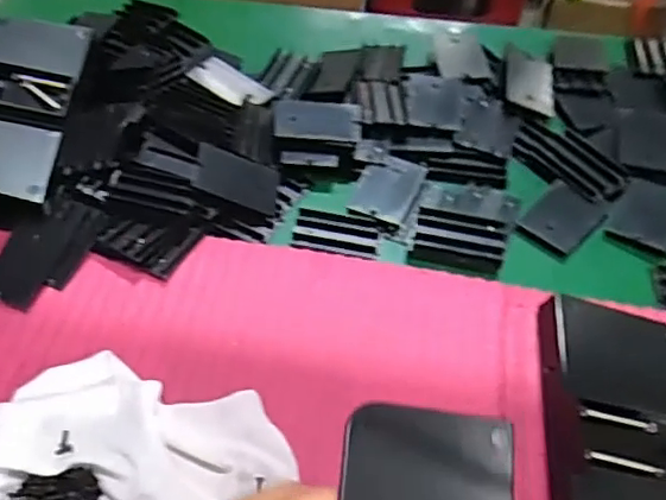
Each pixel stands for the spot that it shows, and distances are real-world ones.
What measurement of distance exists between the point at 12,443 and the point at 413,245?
25.7 cm

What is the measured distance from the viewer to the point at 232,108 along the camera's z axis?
477mm

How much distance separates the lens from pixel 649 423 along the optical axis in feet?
1.151

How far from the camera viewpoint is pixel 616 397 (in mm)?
364

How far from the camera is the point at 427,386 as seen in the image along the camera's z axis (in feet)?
1.231

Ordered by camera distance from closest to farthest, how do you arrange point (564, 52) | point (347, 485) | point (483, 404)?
1. point (347, 485)
2. point (483, 404)
3. point (564, 52)

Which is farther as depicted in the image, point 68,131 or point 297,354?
point 68,131

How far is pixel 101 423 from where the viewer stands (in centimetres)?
32.1

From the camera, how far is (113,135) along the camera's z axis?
17.39 inches

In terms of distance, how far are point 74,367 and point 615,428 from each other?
10.61 inches

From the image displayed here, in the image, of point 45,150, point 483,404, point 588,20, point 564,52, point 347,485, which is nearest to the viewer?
point 347,485

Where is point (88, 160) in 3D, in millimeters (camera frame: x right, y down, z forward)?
(-157, -58, 430)

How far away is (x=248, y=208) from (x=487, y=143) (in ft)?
0.563

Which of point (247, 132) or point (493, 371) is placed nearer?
point (493, 371)

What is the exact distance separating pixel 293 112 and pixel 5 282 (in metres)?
0.221

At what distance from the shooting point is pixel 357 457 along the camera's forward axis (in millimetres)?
257

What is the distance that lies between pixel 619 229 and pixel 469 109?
0.125 m

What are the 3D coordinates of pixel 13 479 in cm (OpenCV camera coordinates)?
(-15.4, 11.1, 30.8)

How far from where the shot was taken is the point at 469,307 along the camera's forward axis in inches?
16.07

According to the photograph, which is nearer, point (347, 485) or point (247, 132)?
point (347, 485)

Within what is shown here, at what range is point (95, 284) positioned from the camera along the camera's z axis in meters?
0.390

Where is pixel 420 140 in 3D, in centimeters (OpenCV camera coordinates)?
(5.7, -7.3, 49.2)

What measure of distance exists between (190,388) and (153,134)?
184mm
